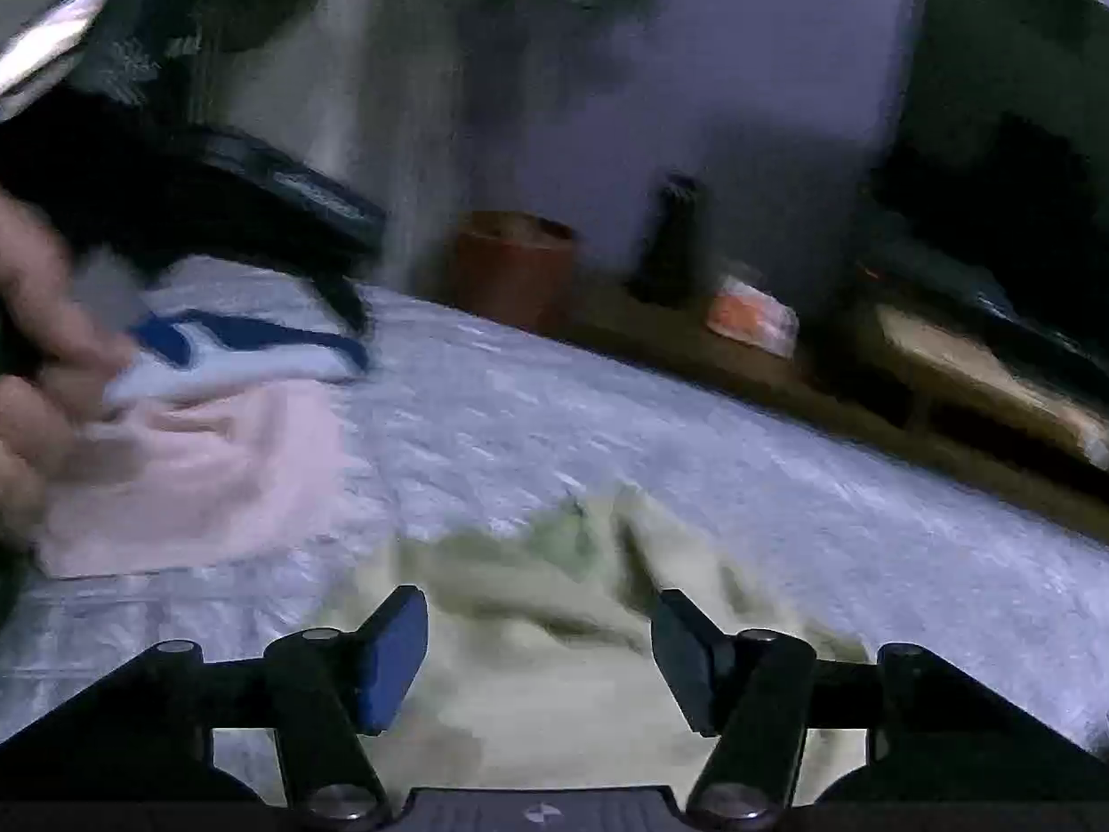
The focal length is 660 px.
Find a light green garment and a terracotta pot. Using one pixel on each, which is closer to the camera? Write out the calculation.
Light green garment: at (541, 684), depth ≈ 26.8 cm
Terracotta pot: at (510, 274), depth ≈ 112.8 cm
Depths: 26.8 < 112.8
Answer: light green garment
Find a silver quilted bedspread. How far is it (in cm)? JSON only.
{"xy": [477, 423], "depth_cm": 45.8}
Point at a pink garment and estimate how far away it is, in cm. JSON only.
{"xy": [239, 475], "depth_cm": 35.9}
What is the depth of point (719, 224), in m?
1.35
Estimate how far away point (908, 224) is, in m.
0.95
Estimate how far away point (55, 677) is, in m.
0.23
